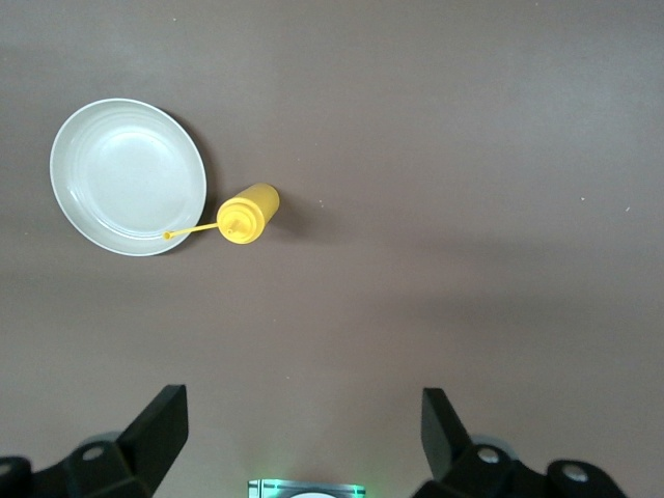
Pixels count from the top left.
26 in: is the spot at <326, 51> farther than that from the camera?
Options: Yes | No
No
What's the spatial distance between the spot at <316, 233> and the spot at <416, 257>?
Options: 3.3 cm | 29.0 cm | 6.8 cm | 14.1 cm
14.1 cm
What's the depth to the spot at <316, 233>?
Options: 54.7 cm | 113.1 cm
54.7 cm
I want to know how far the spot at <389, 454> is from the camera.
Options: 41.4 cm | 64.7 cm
64.7 cm
